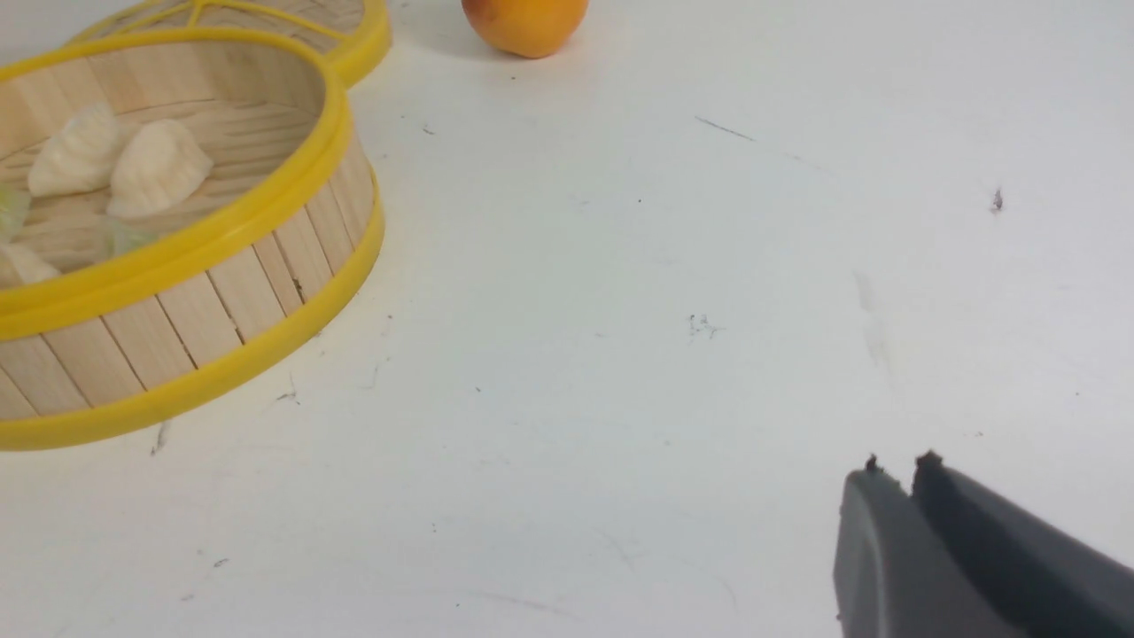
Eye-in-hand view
1. I'm curious how long the dumpling is.
[a] 27 mm
[b] 51 mm
[b] 51 mm
2. What's the straight distance from the steamer located at (176,311) over to the dumpling located at (157,166)?
[a] 56 mm
[b] 108 mm
[b] 108 mm
3. Need the closer of the dumpling and the steamer to the camera.
[a] the dumpling
[b] the steamer
[b] the steamer
